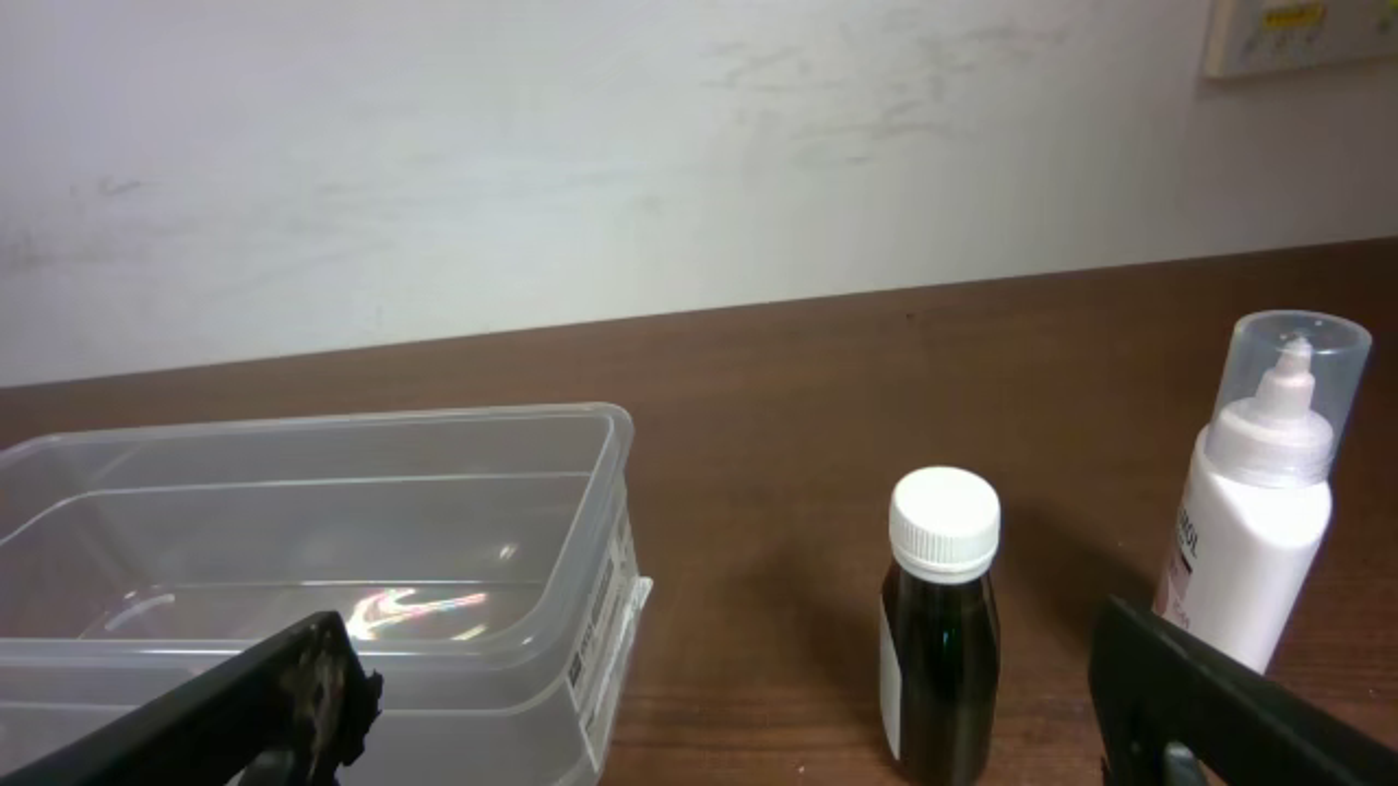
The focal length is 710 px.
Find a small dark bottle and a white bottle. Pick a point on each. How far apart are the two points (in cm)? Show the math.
Small dark bottle: at (940, 629), depth ≈ 20.4 cm
White bottle: at (1254, 509), depth ≈ 20.4 cm
Gap across the image ≈ 9.9 cm
Depth gap = 20.4 - 20.4 = 0.0 cm
Total distance = √(gap across the image² + depth gap²) = √(9.9² + 0.0²) = 9.9 cm
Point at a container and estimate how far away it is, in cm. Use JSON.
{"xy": [429, 522], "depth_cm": 34.5}
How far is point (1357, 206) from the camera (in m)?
0.555
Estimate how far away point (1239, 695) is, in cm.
6.8
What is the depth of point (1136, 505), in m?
0.347
